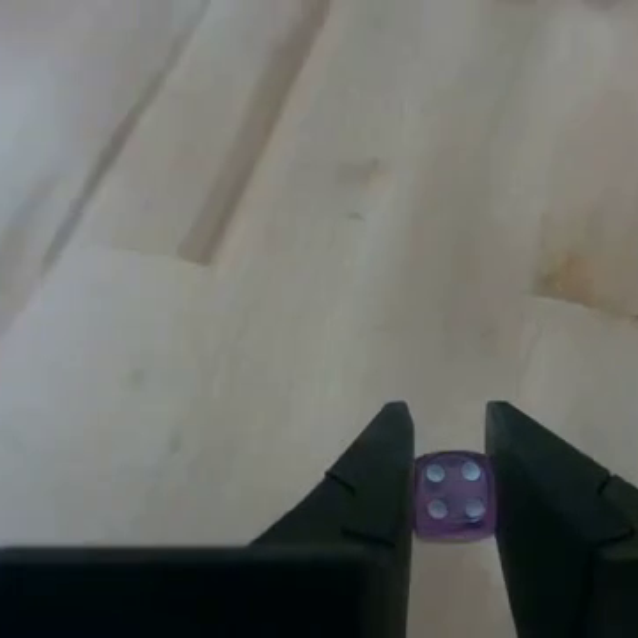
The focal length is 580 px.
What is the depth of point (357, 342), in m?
0.149
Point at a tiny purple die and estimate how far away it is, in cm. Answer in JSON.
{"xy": [452, 493], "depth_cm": 9.2}
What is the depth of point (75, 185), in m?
0.170
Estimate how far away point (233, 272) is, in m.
0.158
